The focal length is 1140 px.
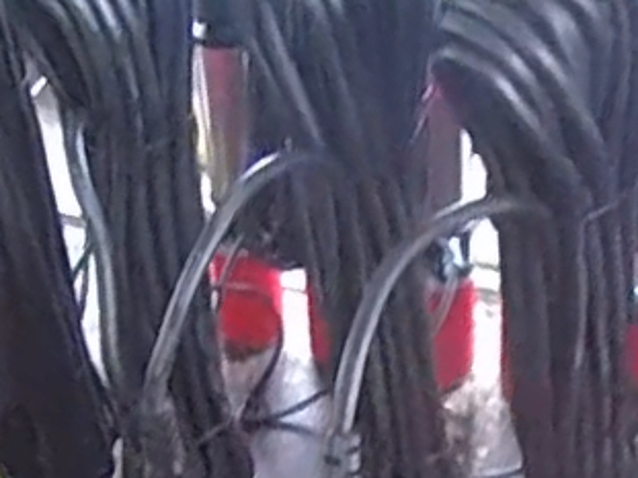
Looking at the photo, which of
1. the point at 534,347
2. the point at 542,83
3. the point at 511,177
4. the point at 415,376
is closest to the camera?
the point at 542,83

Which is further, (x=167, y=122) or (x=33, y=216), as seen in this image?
(x=33, y=216)

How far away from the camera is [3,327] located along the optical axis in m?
0.614

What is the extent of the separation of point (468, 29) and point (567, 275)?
11.4cm

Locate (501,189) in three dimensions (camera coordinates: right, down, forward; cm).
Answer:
(6.7, -1.8, 42.1)

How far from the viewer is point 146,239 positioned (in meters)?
0.504

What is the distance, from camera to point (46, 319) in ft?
1.991

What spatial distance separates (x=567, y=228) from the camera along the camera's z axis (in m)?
0.423

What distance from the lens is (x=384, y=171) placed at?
0.448 meters

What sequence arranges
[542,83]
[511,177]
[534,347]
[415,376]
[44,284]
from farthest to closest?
[44,284], [415,376], [534,347], [511,177], [542,83]

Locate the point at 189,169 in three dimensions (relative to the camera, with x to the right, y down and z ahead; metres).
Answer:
(-0.057, -0.031, 0.497)

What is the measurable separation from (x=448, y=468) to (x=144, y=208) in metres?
0.196

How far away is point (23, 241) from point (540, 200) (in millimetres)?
285

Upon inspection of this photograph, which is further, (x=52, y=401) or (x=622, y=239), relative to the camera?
(x=52, y=401)

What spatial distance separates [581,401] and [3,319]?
30.9cm

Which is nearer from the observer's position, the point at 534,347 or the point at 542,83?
the point at 542,83

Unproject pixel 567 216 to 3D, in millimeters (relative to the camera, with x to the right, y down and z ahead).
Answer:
(90, -8, 419)

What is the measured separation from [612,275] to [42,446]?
348mm

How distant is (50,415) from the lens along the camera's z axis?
0.631m

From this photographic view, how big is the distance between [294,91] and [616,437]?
211 millimetres

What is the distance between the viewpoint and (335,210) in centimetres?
45.4

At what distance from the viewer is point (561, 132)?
39.2 cm

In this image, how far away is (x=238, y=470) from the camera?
60.8cm
